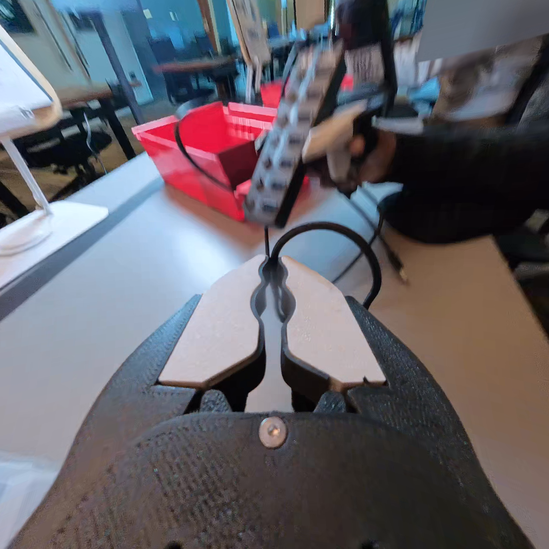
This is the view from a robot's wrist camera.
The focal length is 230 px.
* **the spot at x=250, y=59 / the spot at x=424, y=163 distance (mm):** 937
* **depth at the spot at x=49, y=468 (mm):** 170
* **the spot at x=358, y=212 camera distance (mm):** 355
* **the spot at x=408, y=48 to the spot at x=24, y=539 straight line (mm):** 1227
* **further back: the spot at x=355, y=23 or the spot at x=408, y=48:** spot at x=408, y=48
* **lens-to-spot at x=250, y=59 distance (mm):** 880
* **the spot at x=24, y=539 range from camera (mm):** 39
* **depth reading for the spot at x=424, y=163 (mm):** 297
